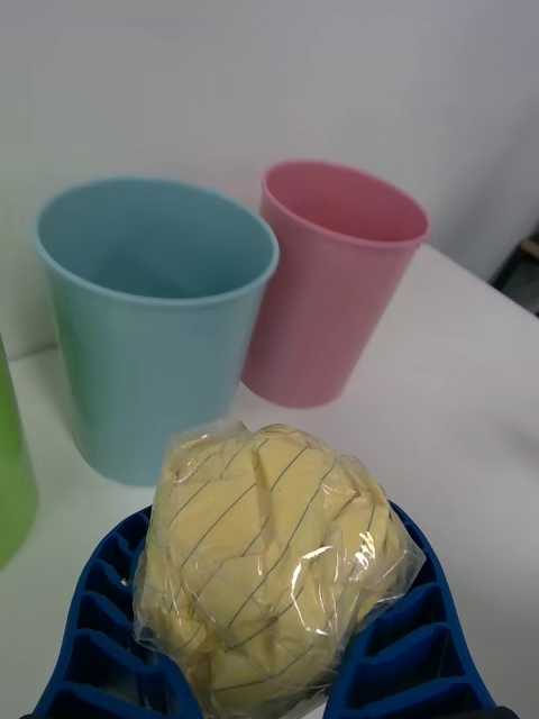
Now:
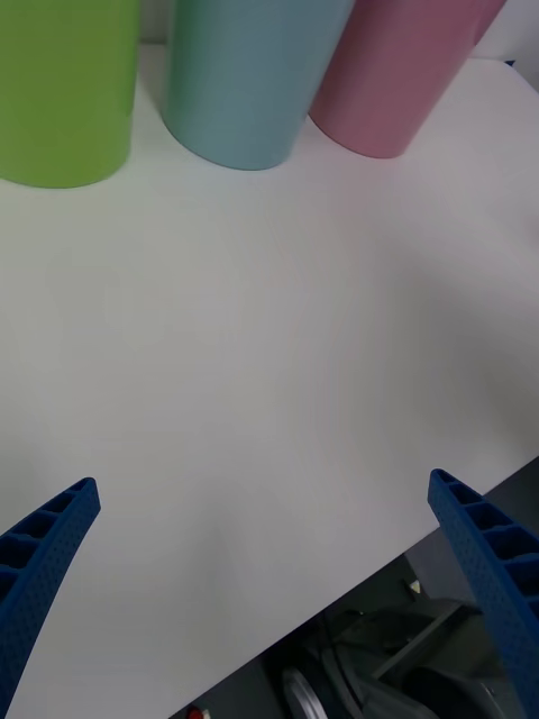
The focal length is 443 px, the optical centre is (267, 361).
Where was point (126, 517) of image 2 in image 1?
out of view
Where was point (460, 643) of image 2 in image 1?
out of view
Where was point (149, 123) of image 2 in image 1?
[60, 448]
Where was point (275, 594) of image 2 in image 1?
out of view
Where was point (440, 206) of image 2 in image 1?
[392, 443]
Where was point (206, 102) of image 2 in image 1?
[112, 442]
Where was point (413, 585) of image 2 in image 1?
out of view
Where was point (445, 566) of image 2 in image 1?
out of view
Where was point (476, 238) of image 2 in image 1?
[438, 473]
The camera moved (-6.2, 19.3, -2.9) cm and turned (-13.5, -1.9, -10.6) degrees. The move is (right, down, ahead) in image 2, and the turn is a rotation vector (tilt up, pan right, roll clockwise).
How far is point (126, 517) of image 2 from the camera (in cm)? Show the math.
In image 1: out of view, so can't triangulate
Depth ≈ 27.1 cm
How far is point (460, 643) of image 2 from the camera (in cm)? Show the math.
In image 1: out of view, so can't triangulate
Depth ≈ 48.0 cm
